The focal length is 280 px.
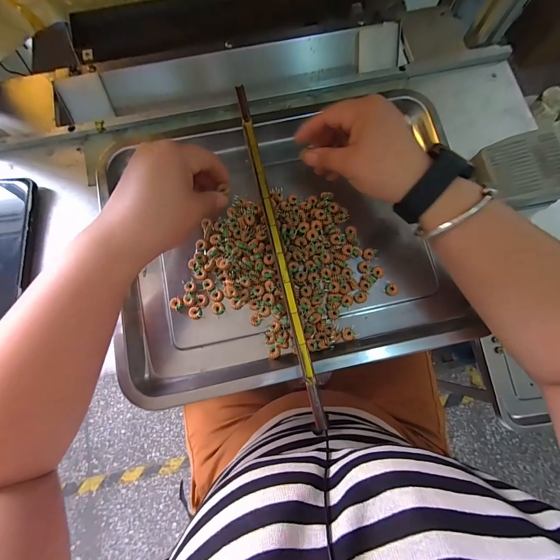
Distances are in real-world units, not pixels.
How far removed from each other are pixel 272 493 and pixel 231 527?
30 millimetres

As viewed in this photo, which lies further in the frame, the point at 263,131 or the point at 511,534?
the point at 263,131

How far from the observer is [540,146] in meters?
0.312

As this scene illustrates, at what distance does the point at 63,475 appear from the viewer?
1.014 metres

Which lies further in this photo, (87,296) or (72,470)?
(72,470)

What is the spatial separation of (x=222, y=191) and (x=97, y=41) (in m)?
0.351

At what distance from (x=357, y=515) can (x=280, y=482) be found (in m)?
0.051

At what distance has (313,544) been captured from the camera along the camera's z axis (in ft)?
0.542

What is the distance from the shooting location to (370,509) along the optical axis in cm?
17.4

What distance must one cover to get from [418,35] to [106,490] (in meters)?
1.498

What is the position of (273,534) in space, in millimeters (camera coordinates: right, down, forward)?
(-4, 144, 161)

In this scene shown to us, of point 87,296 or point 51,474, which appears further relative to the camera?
point 51,474

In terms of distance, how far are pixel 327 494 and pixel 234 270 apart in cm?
20.5

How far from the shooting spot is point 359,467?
19.6cm

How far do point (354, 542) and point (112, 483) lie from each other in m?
1.232

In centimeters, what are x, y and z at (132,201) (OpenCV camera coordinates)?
(-10.4, -5.5, 20.0)

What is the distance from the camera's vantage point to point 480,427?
106.1cm

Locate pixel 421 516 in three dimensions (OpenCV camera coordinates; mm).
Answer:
(81, 136, 163)

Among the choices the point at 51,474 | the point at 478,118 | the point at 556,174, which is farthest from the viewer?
the point at 478,118

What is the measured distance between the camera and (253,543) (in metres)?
0.159

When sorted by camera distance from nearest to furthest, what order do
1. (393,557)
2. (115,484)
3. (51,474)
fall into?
1. (393,557)
2. (51,474)
3. (115,484)

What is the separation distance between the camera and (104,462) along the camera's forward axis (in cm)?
103.9

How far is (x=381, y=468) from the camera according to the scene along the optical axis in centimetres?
18.9
